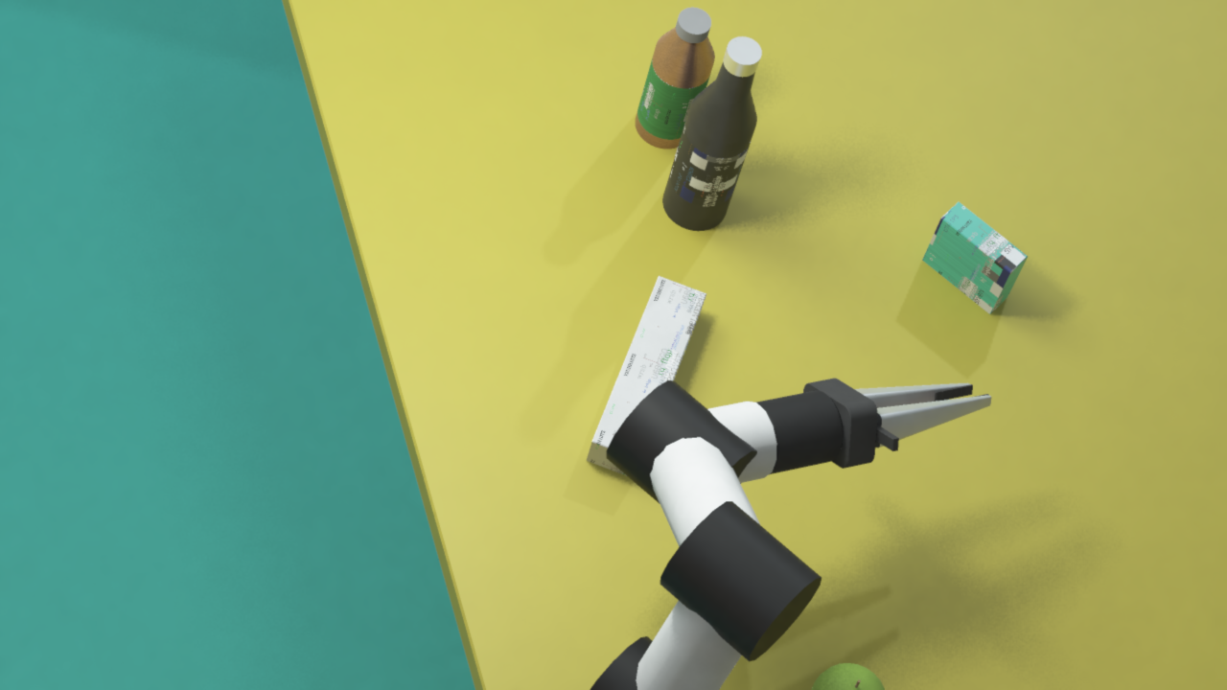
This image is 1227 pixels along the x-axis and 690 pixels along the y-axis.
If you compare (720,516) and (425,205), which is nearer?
(720,516)

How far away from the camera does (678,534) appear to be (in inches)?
90.46

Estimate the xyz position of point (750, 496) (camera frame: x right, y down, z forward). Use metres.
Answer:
(0.118, 0.131, 2.601)

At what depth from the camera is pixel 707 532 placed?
2218 mm

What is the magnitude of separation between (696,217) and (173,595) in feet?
3.306

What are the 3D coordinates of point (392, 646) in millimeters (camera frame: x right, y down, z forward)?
(-253, 345, 3454)

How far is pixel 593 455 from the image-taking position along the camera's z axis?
2582 millimetres

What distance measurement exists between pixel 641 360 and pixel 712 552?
428 millimetres

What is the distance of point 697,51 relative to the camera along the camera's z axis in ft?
8.788

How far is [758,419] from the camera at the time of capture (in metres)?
2.411

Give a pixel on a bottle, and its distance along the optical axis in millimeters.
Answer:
(675, 79), 2695 millimeters

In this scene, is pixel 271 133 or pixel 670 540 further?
pixel 271 133

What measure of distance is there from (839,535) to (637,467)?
0.931ft

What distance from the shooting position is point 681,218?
2.730 metres

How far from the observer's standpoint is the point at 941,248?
2732mm

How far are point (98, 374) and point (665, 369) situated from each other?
1.167 m

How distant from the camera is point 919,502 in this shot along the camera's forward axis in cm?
262.6

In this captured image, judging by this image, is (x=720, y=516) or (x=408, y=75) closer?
(x=720, y=516)
